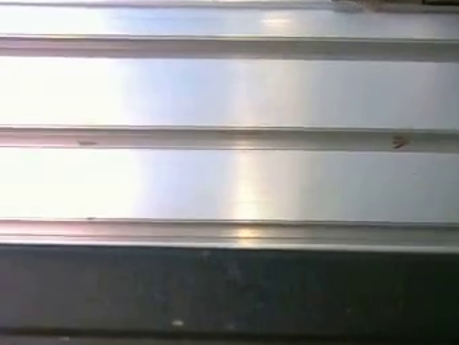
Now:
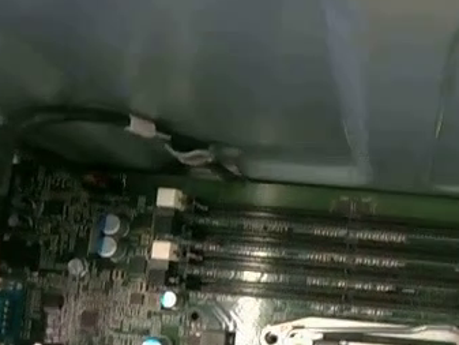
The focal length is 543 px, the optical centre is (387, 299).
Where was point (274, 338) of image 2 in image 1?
out of view
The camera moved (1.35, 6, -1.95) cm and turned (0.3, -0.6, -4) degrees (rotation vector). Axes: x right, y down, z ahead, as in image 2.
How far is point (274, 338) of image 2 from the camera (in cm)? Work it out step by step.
Match in image 1: out of view, so can't triangulate
Depth ≈ 21.6 cm
